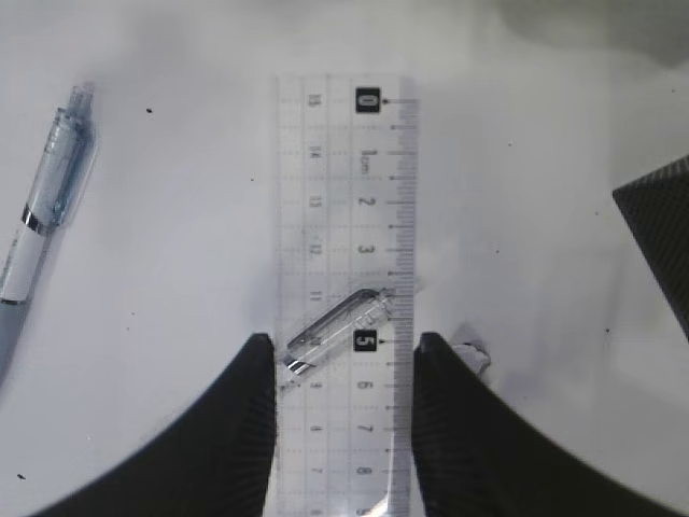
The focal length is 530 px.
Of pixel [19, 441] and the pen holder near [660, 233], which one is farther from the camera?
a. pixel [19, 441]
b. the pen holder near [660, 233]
a
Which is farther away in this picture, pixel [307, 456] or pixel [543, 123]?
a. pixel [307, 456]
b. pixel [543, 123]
b
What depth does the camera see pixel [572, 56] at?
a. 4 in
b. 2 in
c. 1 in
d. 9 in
d
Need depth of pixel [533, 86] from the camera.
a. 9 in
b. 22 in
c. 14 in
a
